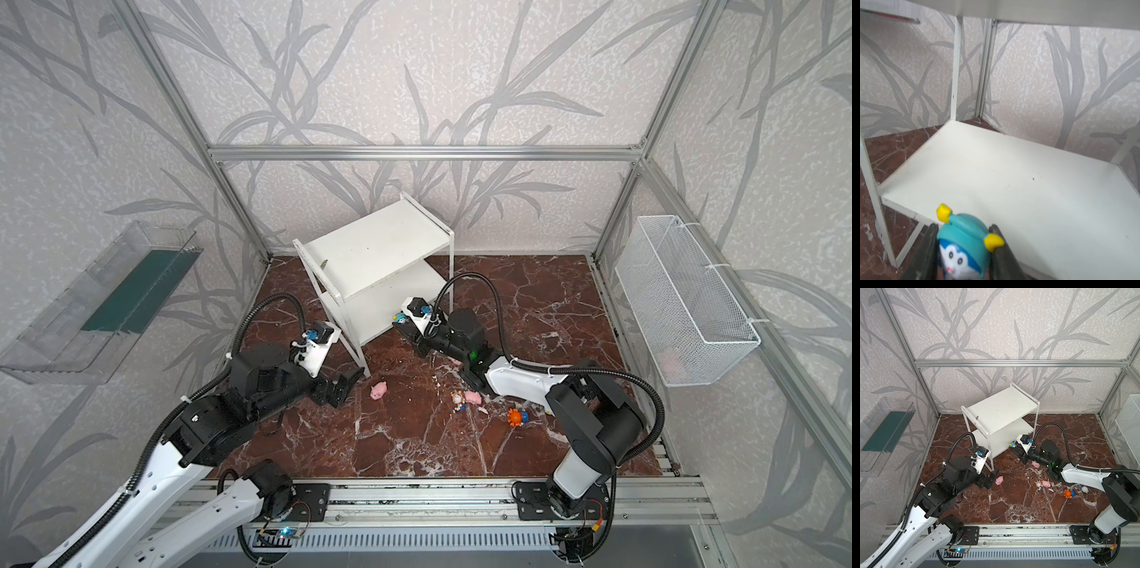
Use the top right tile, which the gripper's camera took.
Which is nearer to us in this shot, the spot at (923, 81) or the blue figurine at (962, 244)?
blue figurine at (962, 244)

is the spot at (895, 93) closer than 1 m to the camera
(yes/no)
Yes.

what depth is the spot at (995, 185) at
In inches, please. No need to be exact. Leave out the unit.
8

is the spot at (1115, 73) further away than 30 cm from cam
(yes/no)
Yes.

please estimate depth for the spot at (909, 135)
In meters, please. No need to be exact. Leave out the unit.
0.51

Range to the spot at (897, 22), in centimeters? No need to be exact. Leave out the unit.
42

